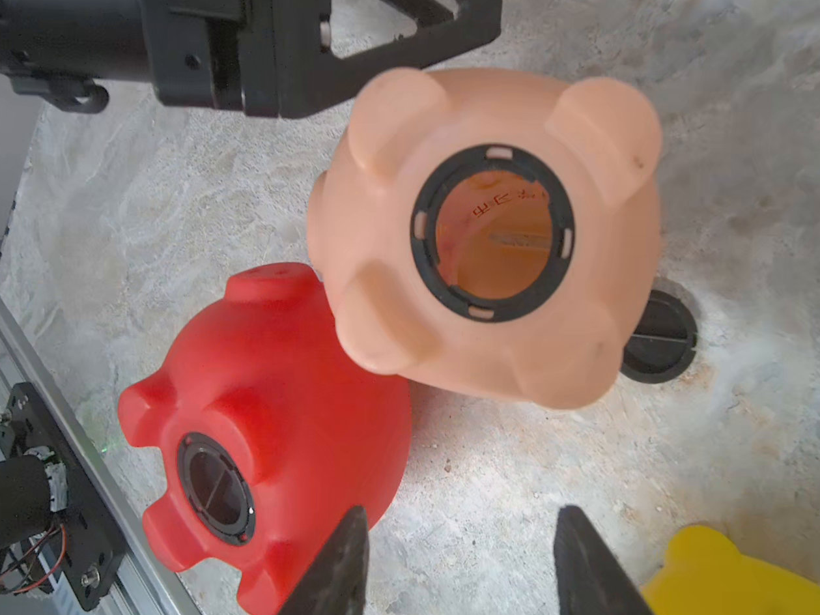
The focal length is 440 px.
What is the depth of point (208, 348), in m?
0.161
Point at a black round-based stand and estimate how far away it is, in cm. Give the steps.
Position in the image: (660, 348)
Edges: (645, 382), (682, 303)
Span in the image = √((682 - 645)² + (382 - 303)²) = 87 px
Actual span ≈ 3.5 cm
Depth = focal length × actual span / span in the image = 440 × 3.5 / 87 = 17.7 cm
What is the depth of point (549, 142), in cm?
9.9
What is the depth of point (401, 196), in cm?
10.3
